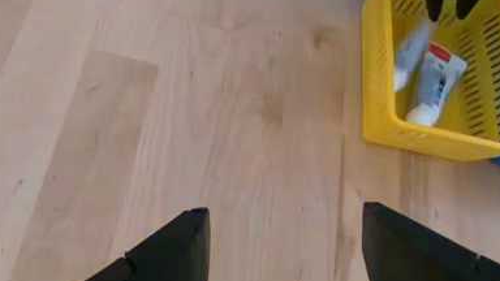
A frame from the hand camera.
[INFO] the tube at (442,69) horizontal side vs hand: Right
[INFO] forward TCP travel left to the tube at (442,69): 24.4 cm
